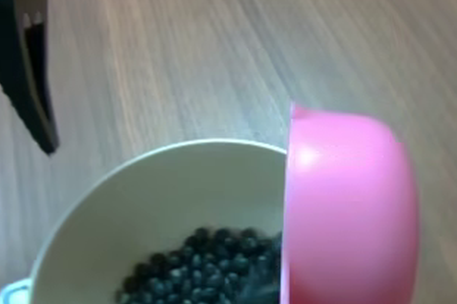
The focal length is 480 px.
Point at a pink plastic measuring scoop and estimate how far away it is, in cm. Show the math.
Location: (351, 203)
Edges: (284, 231), (418, 234)
Span in the image = sqrt((418 - 284)^2 + (234 - 231)^2) = 134 px
True span: about 3.7 cm
Distance = focal length * true span / span in the image = 480 * 3.7 / 134 = 13.3 cm
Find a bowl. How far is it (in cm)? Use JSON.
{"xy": [204, 182], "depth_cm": 27.7}
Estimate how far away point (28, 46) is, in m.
0.209
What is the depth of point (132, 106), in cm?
39.8
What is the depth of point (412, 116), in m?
0.398
